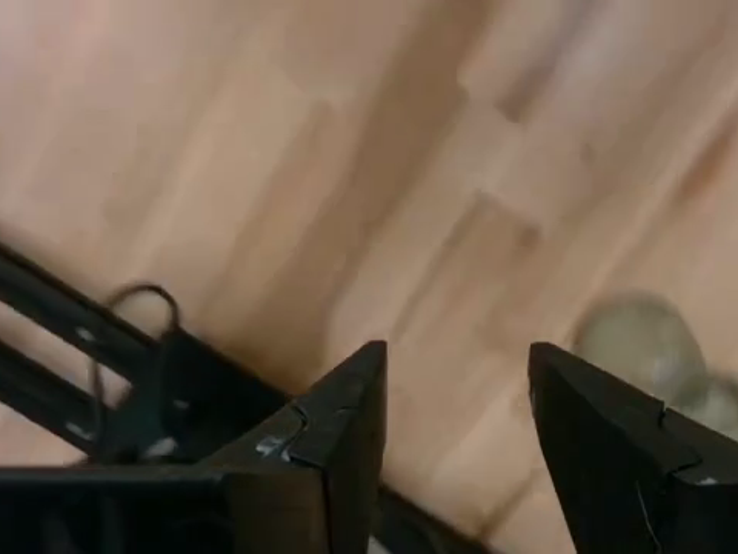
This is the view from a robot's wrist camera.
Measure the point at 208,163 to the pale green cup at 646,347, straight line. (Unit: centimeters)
28.6 cm

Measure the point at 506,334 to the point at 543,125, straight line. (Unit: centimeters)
12.4 cm

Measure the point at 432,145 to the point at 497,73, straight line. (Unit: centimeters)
5.3 cm

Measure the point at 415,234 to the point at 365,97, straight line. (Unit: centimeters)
8.3 cm

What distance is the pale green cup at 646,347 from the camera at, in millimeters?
288 mm

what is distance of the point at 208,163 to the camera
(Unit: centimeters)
30.4 cm

